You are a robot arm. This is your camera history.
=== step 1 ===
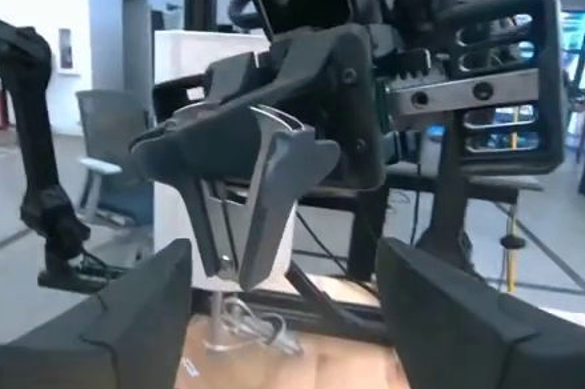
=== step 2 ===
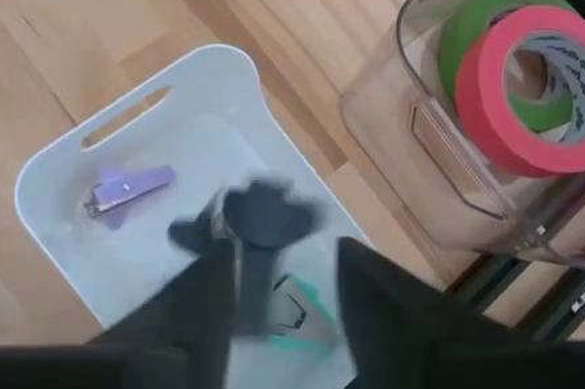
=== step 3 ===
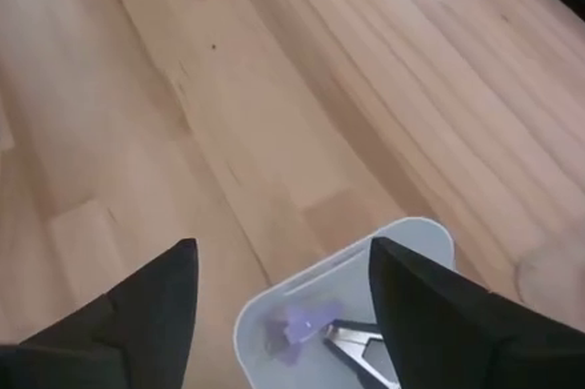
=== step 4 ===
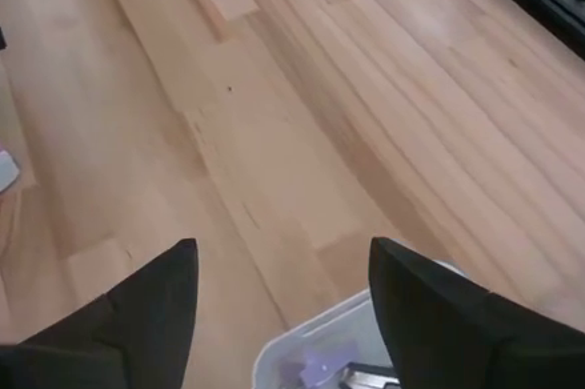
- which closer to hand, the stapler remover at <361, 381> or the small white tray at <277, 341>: the small white tray
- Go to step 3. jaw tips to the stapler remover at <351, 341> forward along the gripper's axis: 13.7 cm
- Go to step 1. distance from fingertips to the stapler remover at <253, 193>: 2.3 cm
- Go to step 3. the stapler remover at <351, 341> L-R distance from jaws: right: 5.8 cm
